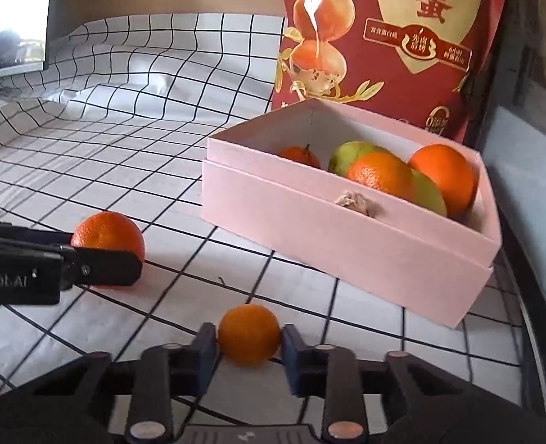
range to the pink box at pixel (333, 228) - 19.7 cm
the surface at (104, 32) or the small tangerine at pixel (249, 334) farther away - the surface at (104, 32)
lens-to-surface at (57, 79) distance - 50.5 cm
